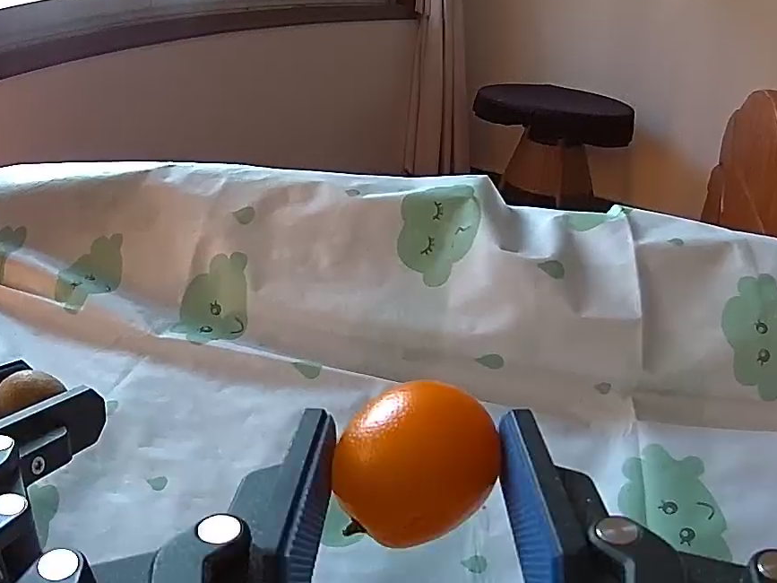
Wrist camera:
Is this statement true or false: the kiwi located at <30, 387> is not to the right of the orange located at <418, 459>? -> true
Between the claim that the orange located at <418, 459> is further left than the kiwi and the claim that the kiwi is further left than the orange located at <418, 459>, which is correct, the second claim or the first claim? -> the second claim
